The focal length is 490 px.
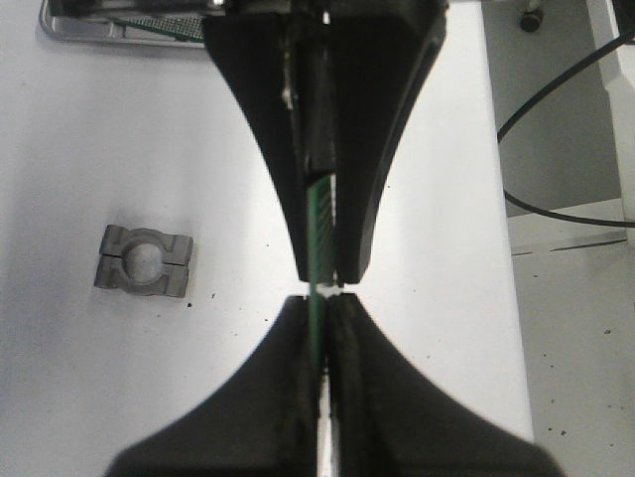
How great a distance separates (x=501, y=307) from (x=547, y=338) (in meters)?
0.399

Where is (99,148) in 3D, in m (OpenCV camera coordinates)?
(-0.145, -0.045, 0.325)

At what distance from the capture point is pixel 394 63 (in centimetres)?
10.4

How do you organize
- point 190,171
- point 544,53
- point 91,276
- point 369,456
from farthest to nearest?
point 544,53 > point 190,171 > point 91,276 > point 369,456

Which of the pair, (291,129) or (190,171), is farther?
(190,171)

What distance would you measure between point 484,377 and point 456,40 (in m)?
0.243

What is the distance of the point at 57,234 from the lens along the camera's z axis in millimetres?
307

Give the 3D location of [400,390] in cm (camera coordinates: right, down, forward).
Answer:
(1.3, 2.7, 7.5)

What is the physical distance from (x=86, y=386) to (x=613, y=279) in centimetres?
58.6

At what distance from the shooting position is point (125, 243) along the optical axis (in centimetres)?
29.7

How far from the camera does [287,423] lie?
0.064m

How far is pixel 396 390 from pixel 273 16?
0.263 feet

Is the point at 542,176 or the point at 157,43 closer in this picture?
the point at 157,43

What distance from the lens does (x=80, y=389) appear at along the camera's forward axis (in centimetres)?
28.3

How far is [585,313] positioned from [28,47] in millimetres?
649

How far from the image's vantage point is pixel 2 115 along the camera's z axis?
12.84 inches

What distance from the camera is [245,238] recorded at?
316 mm

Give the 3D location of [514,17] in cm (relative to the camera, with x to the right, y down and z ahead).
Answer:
(54.1, -54.8, 135.3)

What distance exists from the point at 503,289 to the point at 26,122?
0.334 metres

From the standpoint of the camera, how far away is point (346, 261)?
0.131 meters

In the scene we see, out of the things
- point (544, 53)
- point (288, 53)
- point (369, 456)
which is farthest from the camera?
point (544, 53)

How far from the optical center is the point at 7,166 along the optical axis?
31.7 centimetres

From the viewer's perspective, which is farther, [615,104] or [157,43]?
[615,104]
